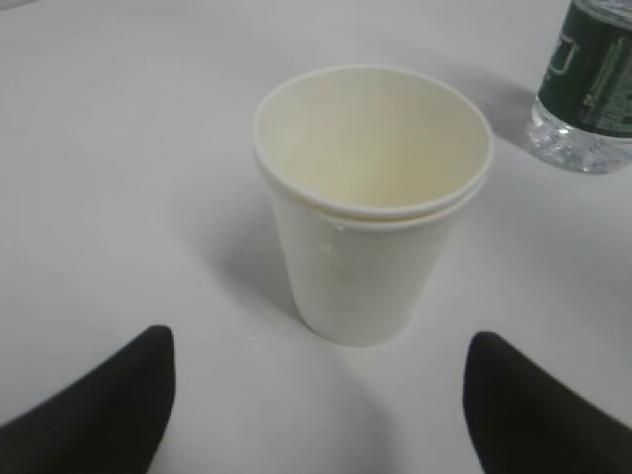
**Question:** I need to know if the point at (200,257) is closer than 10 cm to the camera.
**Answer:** No

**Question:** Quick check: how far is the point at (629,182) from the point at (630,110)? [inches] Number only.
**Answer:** 1.6

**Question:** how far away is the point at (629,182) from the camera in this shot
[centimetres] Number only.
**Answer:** 25.3

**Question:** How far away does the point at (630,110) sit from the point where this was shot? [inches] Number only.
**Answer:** 9.1

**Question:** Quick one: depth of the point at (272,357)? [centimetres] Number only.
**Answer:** 18.1

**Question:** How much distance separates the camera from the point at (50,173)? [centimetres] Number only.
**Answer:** 25.6

